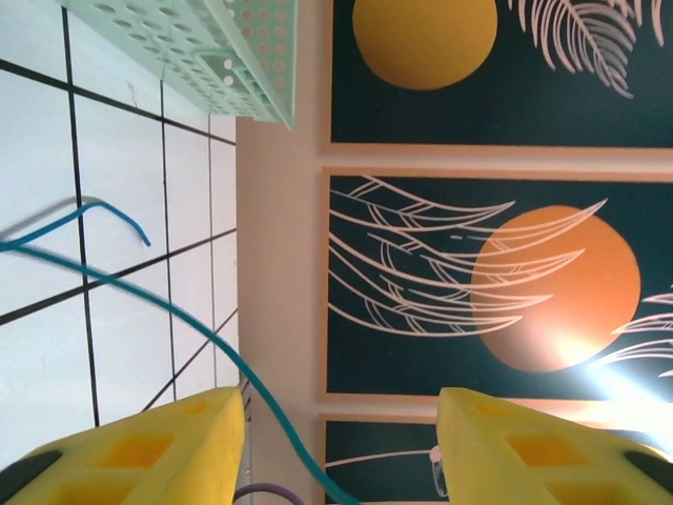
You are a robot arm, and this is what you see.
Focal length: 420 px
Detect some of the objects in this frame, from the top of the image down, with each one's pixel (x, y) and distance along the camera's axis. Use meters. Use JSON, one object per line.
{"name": "mint green plastic basket", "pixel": [226, 57], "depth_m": 0.223}
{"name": "framed picture", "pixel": [425, 76], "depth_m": 0.527}
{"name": "teal cable", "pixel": [76, 214], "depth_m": 0.197}
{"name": "framed picture", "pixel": [550, 293], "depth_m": 0.564}
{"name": "framed picture", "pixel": [374, 459], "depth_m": 0.614}

